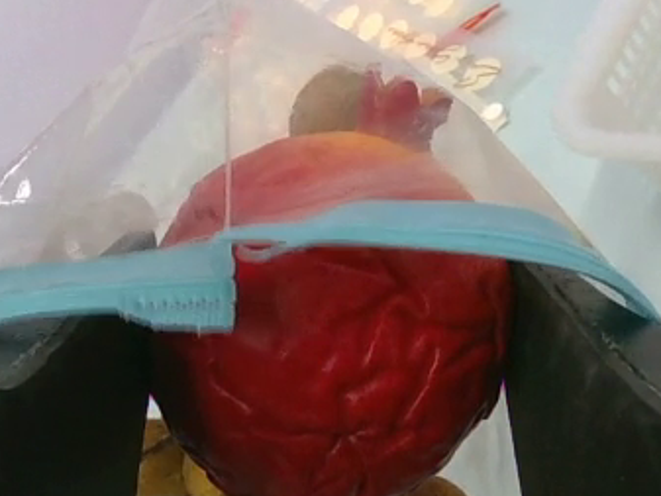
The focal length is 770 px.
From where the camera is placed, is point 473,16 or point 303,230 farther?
point 473,16

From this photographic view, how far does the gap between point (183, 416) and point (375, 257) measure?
0.131 feet

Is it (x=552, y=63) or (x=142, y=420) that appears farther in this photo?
(x=552, y=63)

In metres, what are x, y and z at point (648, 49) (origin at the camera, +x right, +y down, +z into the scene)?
(0.147, -0.094, 0.353)

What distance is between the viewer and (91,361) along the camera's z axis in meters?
0.107

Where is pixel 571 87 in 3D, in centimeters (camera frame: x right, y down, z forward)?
(10.5, -7.4, 33.4)

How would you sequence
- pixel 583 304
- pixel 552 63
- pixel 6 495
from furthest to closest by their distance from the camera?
pixel 552 63 > pixel 583 304 > pixel 6 495

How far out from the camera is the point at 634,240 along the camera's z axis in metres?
0.413

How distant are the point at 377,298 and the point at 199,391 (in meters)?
0.031

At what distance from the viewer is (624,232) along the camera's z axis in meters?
0.418

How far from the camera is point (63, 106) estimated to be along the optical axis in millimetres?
865

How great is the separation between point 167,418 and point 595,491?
6.7 centimetres

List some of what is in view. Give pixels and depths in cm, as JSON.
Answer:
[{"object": "red fruit", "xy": [338, 383], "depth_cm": 11.0}]

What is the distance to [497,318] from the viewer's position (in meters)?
0.124

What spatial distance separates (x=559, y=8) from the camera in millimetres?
564

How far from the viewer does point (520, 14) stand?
586 millimetres

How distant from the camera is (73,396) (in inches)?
3.99

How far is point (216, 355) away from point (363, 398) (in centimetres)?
2.3
